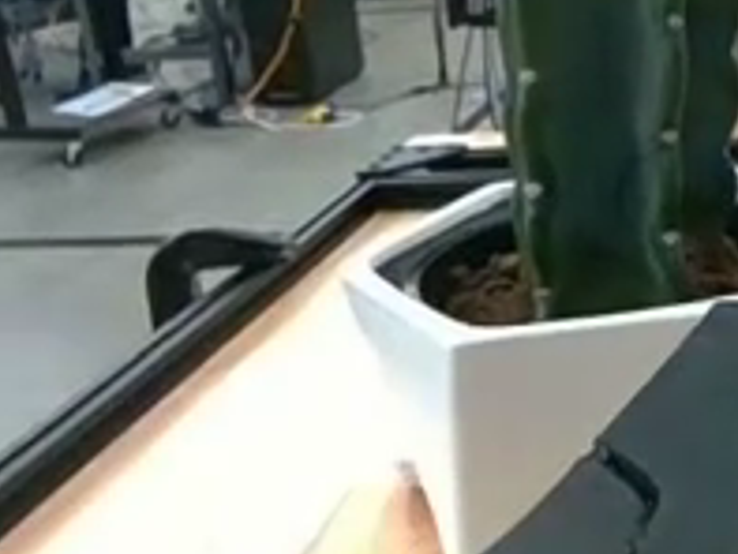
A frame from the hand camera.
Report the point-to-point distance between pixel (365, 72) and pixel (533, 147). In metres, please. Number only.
4.63
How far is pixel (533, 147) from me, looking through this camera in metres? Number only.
0.31
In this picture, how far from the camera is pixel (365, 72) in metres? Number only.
4.88
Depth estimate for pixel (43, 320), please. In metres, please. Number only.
3.14
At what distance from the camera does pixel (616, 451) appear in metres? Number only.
0.08
